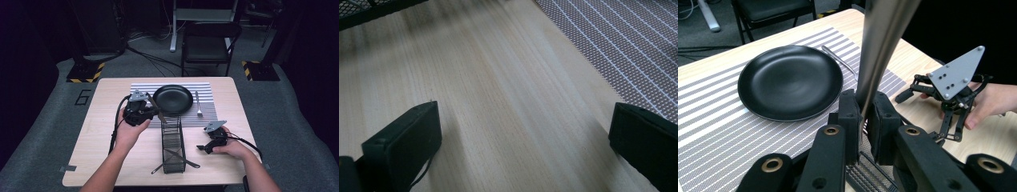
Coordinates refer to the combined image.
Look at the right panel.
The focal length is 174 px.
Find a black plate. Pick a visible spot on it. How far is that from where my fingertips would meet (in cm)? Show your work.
Where the fingertips would meet: at (862, 107), depth ≈ 11.4 cm
Black plate: at (790, 82), depth ≈ 37.8 cm
Ahead = object depth - fingertip depth = 37.8 - 11.4 = 26.4 cm
Right of the fingertips ≈ -13.4 cm
Down from the fingertips ≈ -3.7 cm
Total distance = sqrt(ahead^2 + right^2 + down^2) = sqrt(26.4^2 + (-13.4)^2 + (-3.7)^2) = 29.8 cm
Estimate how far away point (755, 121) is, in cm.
32.5
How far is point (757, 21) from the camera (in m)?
0.903
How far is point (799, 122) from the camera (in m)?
0.333
